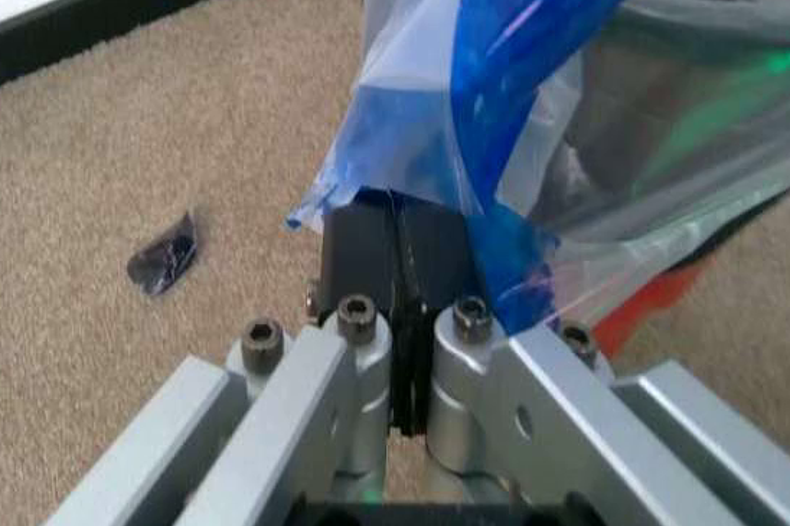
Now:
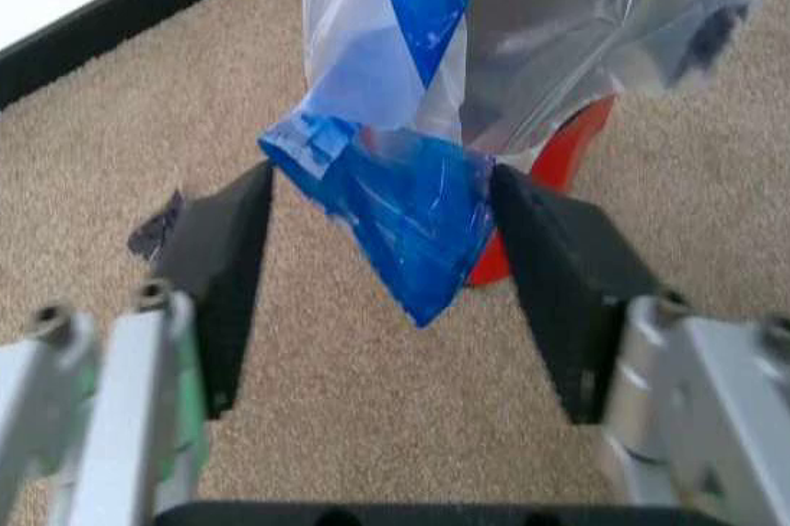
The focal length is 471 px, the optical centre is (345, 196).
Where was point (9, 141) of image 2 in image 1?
[2, 126]
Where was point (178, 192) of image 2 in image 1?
[188, 214]
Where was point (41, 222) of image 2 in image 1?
[30, 227]
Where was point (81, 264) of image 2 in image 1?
[72, 284]
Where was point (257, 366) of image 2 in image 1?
hidden
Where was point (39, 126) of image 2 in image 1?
[37, 112]
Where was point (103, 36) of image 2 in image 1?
[115, 19]
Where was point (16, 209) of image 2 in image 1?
[4, 207]
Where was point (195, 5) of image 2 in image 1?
out of view
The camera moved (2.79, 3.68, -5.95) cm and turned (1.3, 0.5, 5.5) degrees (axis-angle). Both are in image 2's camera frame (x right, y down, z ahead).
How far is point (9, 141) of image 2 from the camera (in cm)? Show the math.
Match in image 1: (2, 126)
Lens distortion: small, but non-square pixels can throw off triangulation
Depth by eye ~ 52.0 cm
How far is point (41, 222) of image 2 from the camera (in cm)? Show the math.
Match in image 1: (30, 227)
Lens distortion: small
With the camera's turn undone = (30, 227) rotated by (-1.3, -0.5, -5.5) degrees = (28, 268)
Parallax in y = 268 - 222 = 46 px
Pixels from centre = 268 - 196 = 72 px
Depth = (focal length * move down - pixels from centre * move ahead) / parallax = (471 * 3.68 - 72 * (-5.95)) / 46 = (1733.28 - (-428.4)) / 46 = 2161.68 / 46 = 47.0 cm
